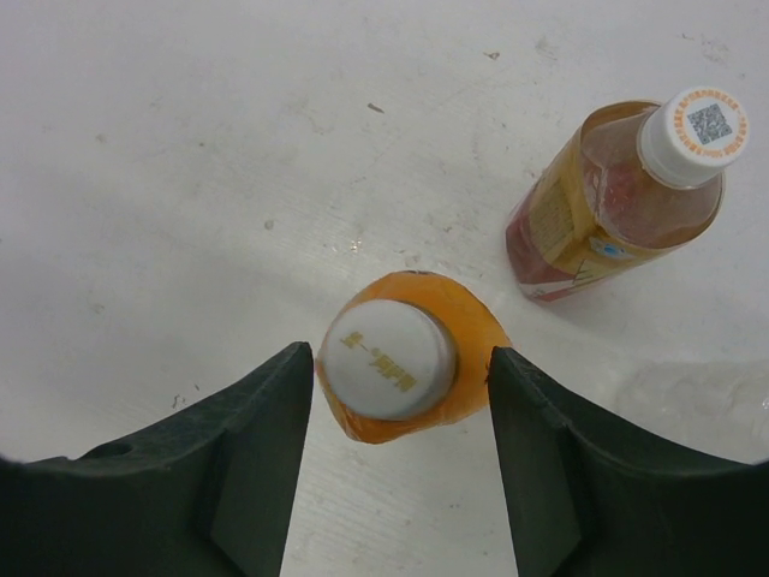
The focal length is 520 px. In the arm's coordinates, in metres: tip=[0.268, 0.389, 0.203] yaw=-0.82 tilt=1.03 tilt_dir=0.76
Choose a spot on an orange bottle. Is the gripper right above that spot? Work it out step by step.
Orange bottle: pixel (415, 335)
Where the gripper would land: (398, 351)
Error right in the picture ≈ 0.006 m
Error up in the picture ≈ 0.003 m
Picture right, in the arm's axes = (cos(yaw), sin(yaw)) = (cos(-0.82), sin(-0.82)) = (0.682, -0.731)
Picture up, in the arm's axes = (-sin(yaw), cos(yaw)) = (0.731, 0.682)
Move = error right · picture right + error up · picture up = 0.006 · (0.682, -0.731) + 0.003 · (0.731, 0.682) = (0.006, -0.002) m
New position = tip + move = (0.268, 0.389) + (0.006, -0.002) = (0.274, 0.387) m
Length of the move = √(0.006² + (-0.002)²) = 0.006 m
Lined up (within 0.02 m)? 0.006 < 0.02, so yes
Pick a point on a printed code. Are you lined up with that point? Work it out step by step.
Printed code: pixel (708, 120)
Where the gripper would land: (398, 351)
Error right in the picture ≈ 0.101 m
Error up in the picture ≈ 0.075 m
Picture right, in the arm's axes = (cos(yaw), sin(yaw)) = (cos(-0.82), sin(-0.82)) = (0.682, -0.731)
Picture up, in the arm's axes = (-sin(yaw), cos(yaw)) = (0.731, 0.682)
Move = error right · picture right + error up · picture up = 0.101 · (0.682, -0.731) + 0.075 · (0.731, 0.682) = (0.124, -0.023) m
New position = tip + move = (0.268, 0.389) + (0.124, -0.023) = (0.392, 0.366) m
Length of the move = √(0.124² + (-0.023)²) = 0.126 m
Lined up (within 0.02 m)? 0.126 ≥ 0.02, so no
